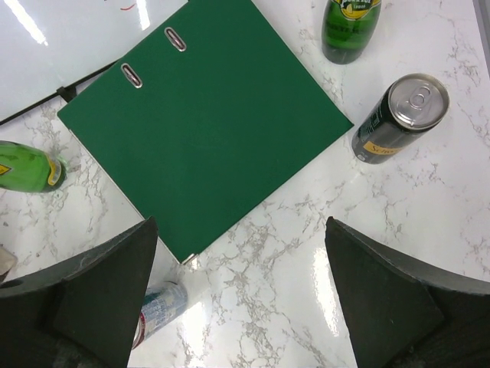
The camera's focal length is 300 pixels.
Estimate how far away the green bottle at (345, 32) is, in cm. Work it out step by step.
Real span ~ 6.3 cm
Edge pixels: (322, 32), (372, 32)
Span in pixels = 372 - 322 = 50 px
Distance from the camera = focal length * real span / span in pixels = 300 * 6.3 / 50 = 37.8 cm
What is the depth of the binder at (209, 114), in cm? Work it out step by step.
Real span ~ 30.7 cm
Edge pixels: (121, 188), (288, 49)
Span in pixels = sqrt((288 - 121)**2 + (188 - 49)**2) = 217 px
Distance from the camera = focal length * real span / span in pixels = 300 * 30.7 / 217 = 42.4 cm
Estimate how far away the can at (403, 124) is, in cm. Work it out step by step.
Real span ~ 5.1 cm
Edge pixels: (379, 100), (417, 138)
Span in pixels = sqrt((417 - 379)**2 + (138 - 100)**2) = 54 px
Distance from the camera = focal length * real span / span in pixels = 300 * 5.1 / 54 = 28.3 cm
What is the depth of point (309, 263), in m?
0.404
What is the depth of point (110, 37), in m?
0.456
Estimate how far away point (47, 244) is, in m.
0.472
